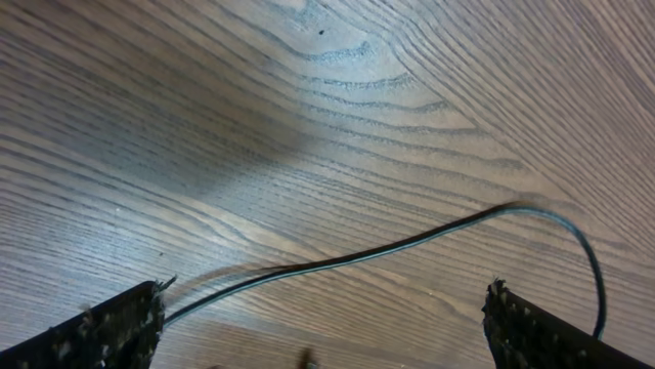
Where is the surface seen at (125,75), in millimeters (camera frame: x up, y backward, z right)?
(51, -153, -94)

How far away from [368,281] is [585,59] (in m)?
0.208

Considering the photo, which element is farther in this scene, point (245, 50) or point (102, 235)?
point (102, 235)

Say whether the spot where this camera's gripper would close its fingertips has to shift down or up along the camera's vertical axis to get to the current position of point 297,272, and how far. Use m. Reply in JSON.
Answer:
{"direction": "down", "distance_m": 0.026}

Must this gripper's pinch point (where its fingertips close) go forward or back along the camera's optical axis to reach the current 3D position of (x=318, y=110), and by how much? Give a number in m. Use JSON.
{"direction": "forward", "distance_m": 0.088}

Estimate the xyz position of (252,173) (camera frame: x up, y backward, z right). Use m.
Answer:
(0.006, -0.190, -0.044)

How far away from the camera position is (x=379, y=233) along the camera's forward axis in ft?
0.760

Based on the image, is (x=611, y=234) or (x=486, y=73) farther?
(x=611, y=234)

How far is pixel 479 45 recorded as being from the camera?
19.0 cm

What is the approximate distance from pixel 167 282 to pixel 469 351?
286mm

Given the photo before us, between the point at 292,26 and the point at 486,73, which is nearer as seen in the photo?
the point at 292,26

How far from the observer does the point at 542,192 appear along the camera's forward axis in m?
0.255

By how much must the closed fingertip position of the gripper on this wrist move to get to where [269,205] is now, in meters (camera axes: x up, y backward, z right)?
(0.021, -0.106, -0.035)

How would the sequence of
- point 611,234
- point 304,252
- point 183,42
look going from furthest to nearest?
1. point 611,234
2. point 304,252
3. point 183,42

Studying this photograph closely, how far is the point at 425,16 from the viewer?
0.176 meters

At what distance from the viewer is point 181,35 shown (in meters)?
0.152

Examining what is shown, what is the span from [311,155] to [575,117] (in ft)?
0.623

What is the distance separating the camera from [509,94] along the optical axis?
21.0 cm

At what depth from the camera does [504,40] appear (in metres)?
0.193

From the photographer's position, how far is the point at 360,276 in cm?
24.5

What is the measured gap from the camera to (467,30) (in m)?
0.185

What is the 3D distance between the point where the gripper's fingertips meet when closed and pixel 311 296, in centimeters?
15.4

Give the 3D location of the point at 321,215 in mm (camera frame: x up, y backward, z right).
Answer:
(-20, -213, -5)

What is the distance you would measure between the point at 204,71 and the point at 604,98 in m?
0.263

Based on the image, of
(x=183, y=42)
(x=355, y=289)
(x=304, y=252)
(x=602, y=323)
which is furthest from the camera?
(x=602, y=323)

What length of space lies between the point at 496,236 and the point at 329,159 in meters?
0.159

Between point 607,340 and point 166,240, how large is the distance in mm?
492
